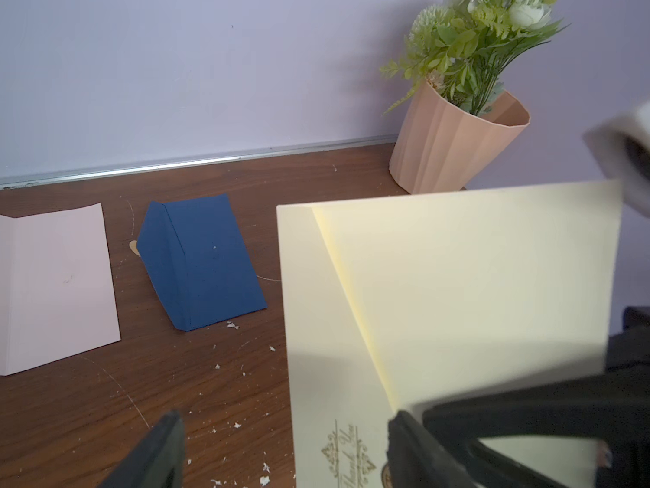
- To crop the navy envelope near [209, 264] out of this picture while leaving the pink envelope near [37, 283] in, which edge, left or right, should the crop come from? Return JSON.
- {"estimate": "right"}
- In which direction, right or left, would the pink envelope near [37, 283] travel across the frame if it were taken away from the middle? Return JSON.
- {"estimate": "left"}
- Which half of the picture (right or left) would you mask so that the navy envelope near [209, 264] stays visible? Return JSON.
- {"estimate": "right"}
